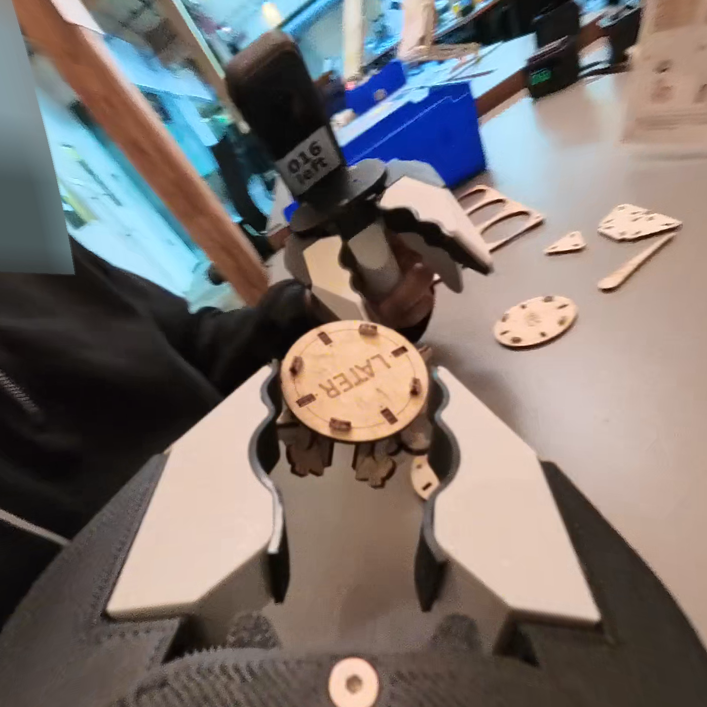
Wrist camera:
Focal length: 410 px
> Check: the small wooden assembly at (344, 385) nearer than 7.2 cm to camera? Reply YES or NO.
NO
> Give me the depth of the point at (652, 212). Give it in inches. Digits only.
12.6
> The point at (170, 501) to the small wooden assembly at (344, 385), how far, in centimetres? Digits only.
7.5
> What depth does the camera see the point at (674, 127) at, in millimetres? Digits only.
355
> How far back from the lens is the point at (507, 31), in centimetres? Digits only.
389.4
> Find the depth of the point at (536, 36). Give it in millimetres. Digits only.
714
